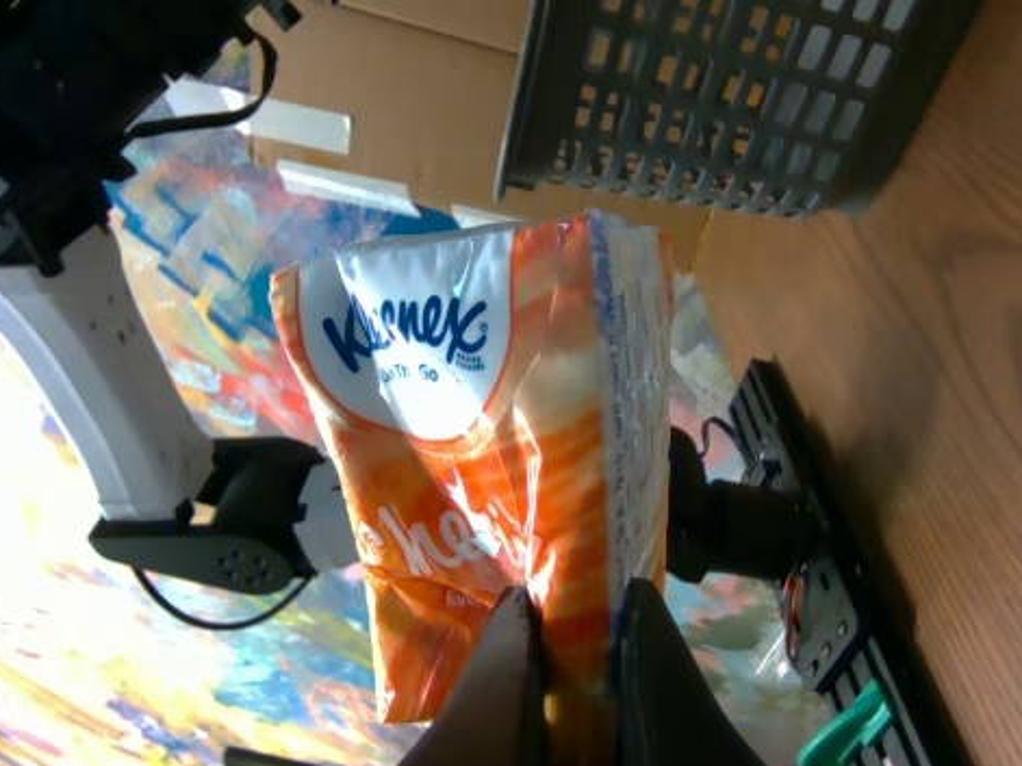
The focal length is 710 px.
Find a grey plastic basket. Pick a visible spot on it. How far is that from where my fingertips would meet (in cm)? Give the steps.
Where the fingertips would meet: at (567, 645), depth ≈ 9.5 cm
Grey plastic basket: at (732, 105), depth ≈ 46.8 cm
Forward = object depth − fingertip depth = 46.8 − 9.5 = 37.3 cm
Right of the fingertips ≈ 10.9 cm
Down from the fingertips ≈ -22.3 cm
Total distance = √(forward² + right² + down²) = √(37.3² + 10.9² + (-22.3)²) = 44.8 cm
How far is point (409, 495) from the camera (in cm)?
10.0
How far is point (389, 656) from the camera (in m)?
0.11
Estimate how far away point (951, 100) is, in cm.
45.7
